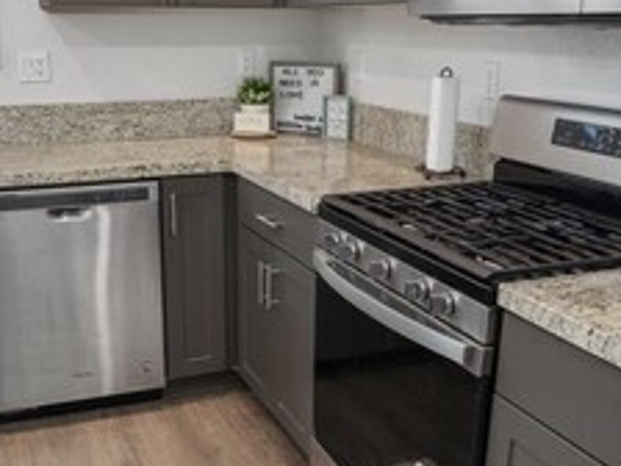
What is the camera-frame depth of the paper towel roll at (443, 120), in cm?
241.4
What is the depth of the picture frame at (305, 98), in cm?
328.3
